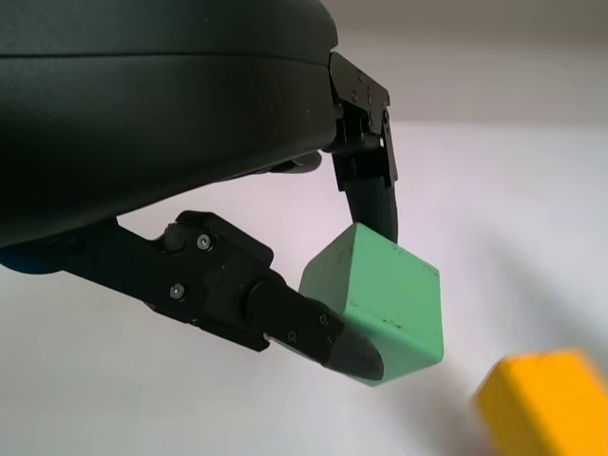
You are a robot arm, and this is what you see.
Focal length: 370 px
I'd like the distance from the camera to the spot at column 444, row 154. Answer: approx. 499 millimeters
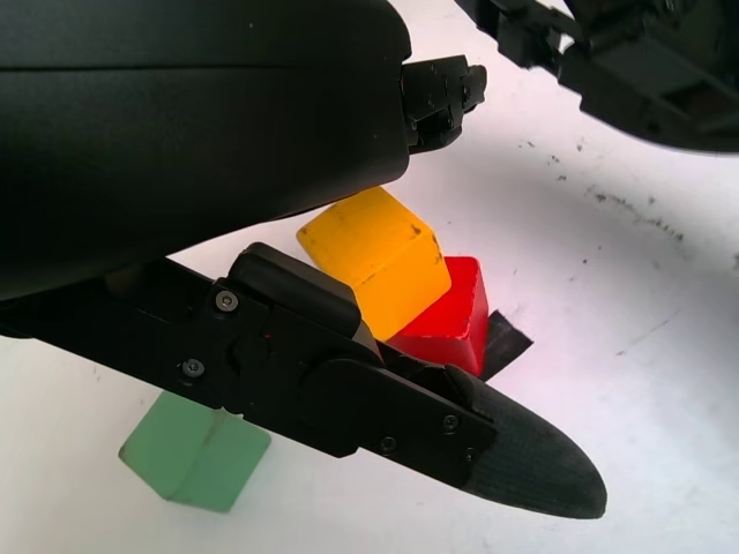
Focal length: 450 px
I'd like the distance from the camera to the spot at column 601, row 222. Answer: approx. 281 millimeters
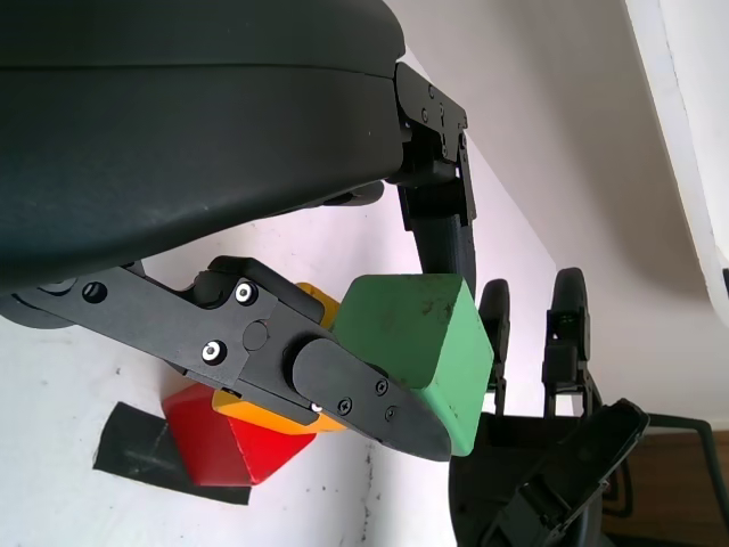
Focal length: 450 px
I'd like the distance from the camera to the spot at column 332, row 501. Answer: approx. 294 millimeters
